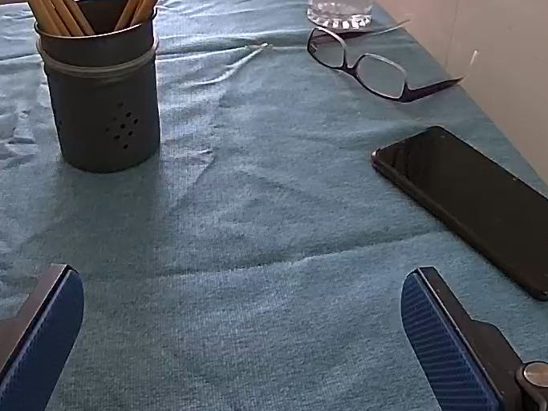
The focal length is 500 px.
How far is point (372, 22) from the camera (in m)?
0.59
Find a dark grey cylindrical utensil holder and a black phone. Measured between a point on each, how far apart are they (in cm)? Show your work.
Dark grey cylindrical utensil holder: pixel (100, 79), depth ≈ 28.9 cm
Black phone: pixel (520, 230), depth ≈ 27.0 cm
Difference in the image plane ≈ 27.6 cm
Depth difference = 28.9 − 27.0 = 1.9 cm
Distance = √(difference in the image plane² + depth difference²) = √(27.6² + 1.9²) = 27.7 cm
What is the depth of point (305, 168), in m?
0.34
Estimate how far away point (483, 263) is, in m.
0.26
